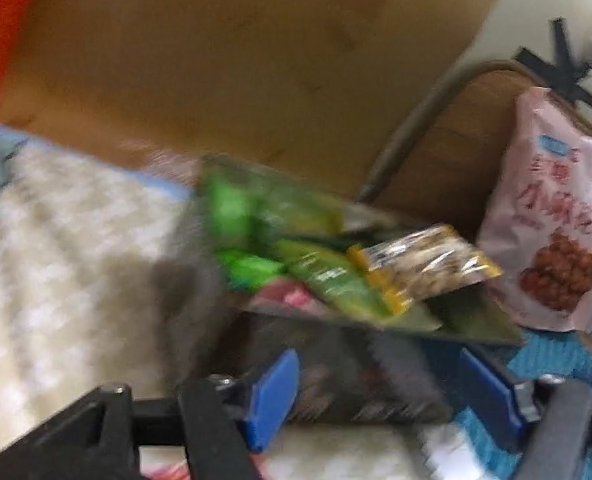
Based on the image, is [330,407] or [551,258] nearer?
[330,407]

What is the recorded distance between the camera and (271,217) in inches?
12.18

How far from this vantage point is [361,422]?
0.881ft

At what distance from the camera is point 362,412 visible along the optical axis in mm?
262

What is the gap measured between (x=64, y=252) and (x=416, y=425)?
24.5cm

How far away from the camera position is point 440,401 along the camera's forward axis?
281 millimetres

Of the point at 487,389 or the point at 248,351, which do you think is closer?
the point at 487,389

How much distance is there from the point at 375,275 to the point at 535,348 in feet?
0.80

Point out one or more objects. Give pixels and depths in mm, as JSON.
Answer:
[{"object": "dark snack box", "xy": [348, 381], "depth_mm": 238}]

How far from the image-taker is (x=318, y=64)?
0.40 m

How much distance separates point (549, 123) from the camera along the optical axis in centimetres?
43.4

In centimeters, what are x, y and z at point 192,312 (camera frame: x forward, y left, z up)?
(22.5, 5.0, -3.4)

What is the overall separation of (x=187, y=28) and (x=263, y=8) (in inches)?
2.46

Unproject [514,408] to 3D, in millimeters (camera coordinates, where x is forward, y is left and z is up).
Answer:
(90, -44, -36)

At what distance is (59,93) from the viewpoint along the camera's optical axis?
0.37m

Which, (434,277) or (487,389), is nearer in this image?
(487,389)

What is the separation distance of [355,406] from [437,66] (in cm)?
30.7

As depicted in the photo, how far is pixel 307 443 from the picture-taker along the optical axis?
0.25m
